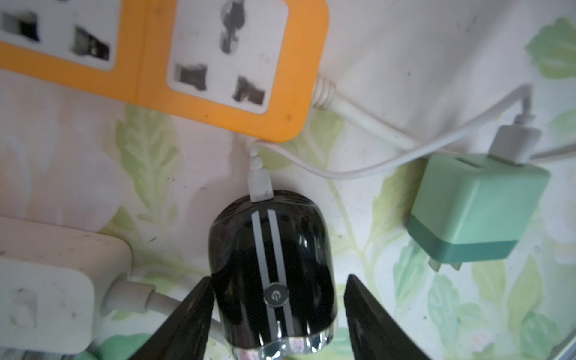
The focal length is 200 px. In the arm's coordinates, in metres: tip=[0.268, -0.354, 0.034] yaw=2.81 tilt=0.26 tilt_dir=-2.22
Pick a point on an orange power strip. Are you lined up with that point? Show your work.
Orange power strip: pixel (149, 87)
Where the gripper would land: (282, 288)
Error right in the picture ≈ -0.045 m
Error up in the picture ≈ 0.082 m
Picture right, in the arm's axes = (cos(yaw), sin(yaw)) = (cos(2.81), sin(2.81)) = (-0.946, 0.326)
Picture up, in the arm's axes = (-sin(yaw), cos(yaw)) = (-0.326, -0.946)
Move = error right · picture right + error up · picture up = -0.045 · (-0.946, 0.326) + 0.082 · (-0.326, -0.946) = (0.016, -0.092) m
Target = tip + move = (0.268, -0.354) + (0.016, -0.092) = (0.284, -0.446) m
Length of the move = √(0.016² + (-0.092)²) = 0.093 m
Lined up (within 0.02 m)? 0.093 ≥ 0.02, so no
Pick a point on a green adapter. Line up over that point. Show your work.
Green adapter: pixel (473, 205)
Where the gripper would land: (282, 288)
Error right in the picture ≈ 0.084 m
Error up in the picture ≈ 0.038 m
Picture right, in the arm's axes = (cos(yaw), sin(yaw)) = (cos(2.81), sin(2.81)) = (-0.946, 0.326)
Picture up, in the arm's axes = (-sin(yaw), cos(yaw)) = (-0.326, -0.946)
Move = error right · picture right + error up · picture up = 0.084 · (-0.946, 0.326) + 0.038 · (-0.326, -0.946) = (-0.092, -0.009) m
Target = tip + move = (0.268, -0.354) + (-0.092, -0.009) = (0.176, -0.363) m
Length of the move = √((-0.092)² + (-0.009)²) = 0.092 m
Lined up already (within 0.02 m)? 0.092 ≥ 0.02, so no
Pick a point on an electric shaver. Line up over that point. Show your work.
Electric shaver: pixel (271, 280)
Where the gripper would land: (282, 288)
Error right in the picture ≈ -0.006 m
Error up in the picture ≈ 0.016 m
Picture right, in the arm's axes = (cos(yaw), sin(yaw)) = (cos(2.81), sin(2.81)) = (-0.946, 0.326)
Picture up, in the arm's axes = (-sin(yaw), cos(yaw)) = (-0.326, -0.946)
Move = error right · picture right + error up · picture up = -0.006 · (-0.946, 0.326) + 0.016 · (-0.326, -0.946) = (0.000, -0.017) m
Target = tip + move = (0.268, -0.354) + (0.000, -0.017) = (0.268, -0.371) m
Length of the move = √(0.000² + (-0.017)²) = 0.017 m
Lined up already (within 0.02 m)? 0.017 < 0.02, so yes
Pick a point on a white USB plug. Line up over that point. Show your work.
White USB plug: pixel (259, 184)
Where the gripper would land: (282, 288)
Error right in the picture ≈ -0.009 m
Error up in the picture ≈ 0.045 m
Picture right, in the arm's axes = (cos(yaw), sin(yaw)) = (cos(2.81), sin(2.81)) = (-0.946, 0.326)
Picture up, in the arm's axes = (-sin(yaw), cos(yaw)) = (-0.326, -0.946)
Move = error right · picture right + error up · picture up = -0.009 · (-0.946, 0.326) + 0.045 · (-0.326, -0.946) = (-0.006, -0.046) m
Target = tip + move = (0.268, -0.354) + (-0.006, -0.046) = (0.262, -0.400) m
Length of the move = √((-0.006)² + (-0.046)²) = 0.046 m
Lined up already (within 0.02 m)? 0.046 ≥ 0.02, so no
